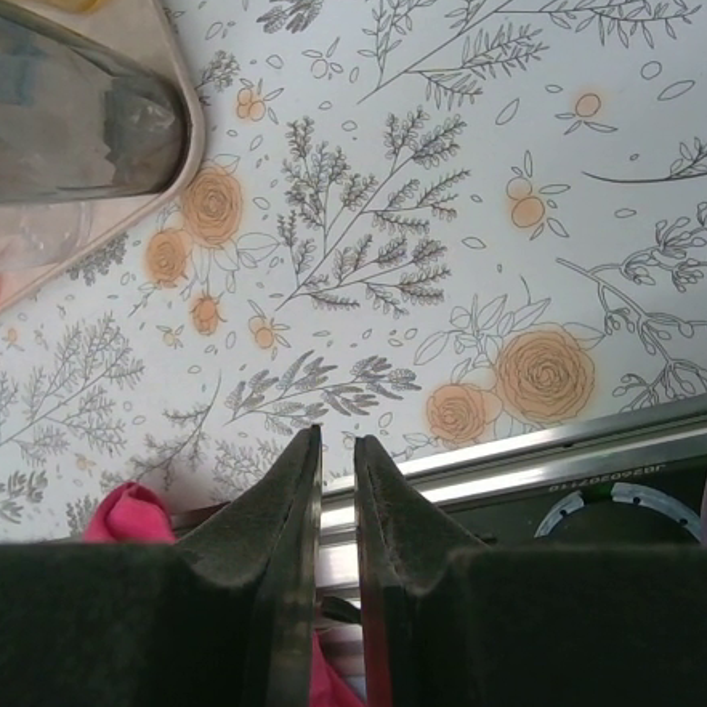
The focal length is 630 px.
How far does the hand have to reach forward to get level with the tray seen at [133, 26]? 0.251 metres
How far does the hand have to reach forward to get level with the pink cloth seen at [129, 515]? 0.072 metres
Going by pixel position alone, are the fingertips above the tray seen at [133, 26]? no
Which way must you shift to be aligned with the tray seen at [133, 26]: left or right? left
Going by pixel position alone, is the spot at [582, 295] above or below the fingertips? above
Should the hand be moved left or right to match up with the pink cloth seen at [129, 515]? left
